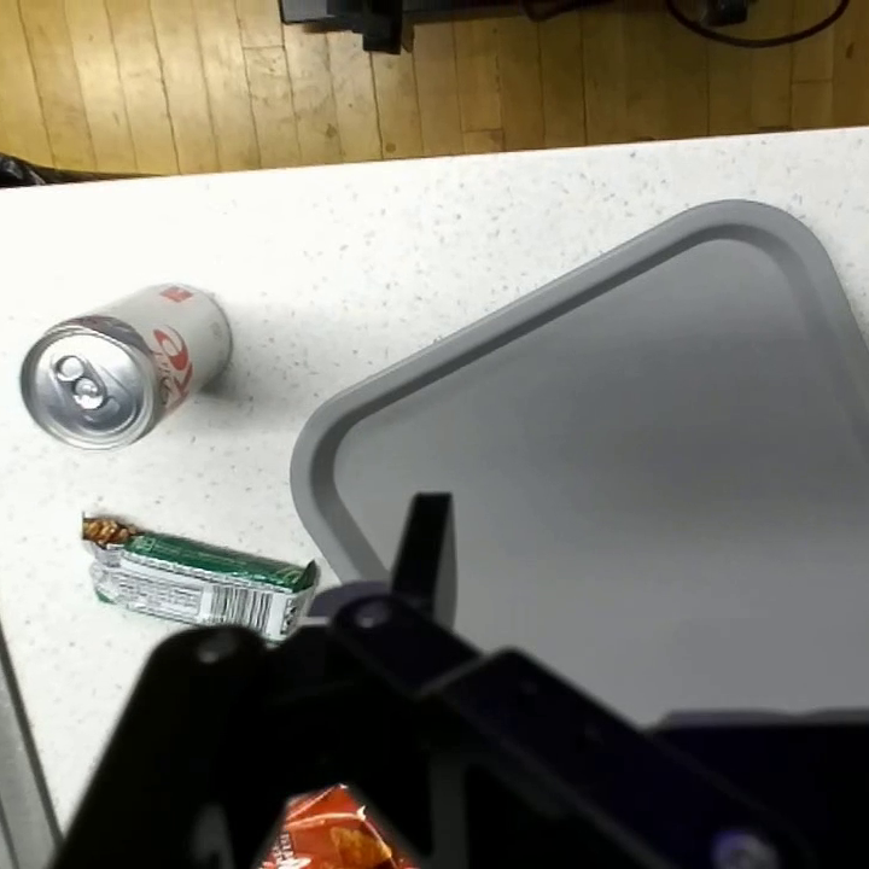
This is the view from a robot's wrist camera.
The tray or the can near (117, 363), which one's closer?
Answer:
the can
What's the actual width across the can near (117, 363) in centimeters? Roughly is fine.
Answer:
around 5 cm
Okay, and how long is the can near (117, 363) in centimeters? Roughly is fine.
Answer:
around 10 cm
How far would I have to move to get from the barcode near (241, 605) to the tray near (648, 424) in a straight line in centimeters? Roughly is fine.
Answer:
around 24 cm
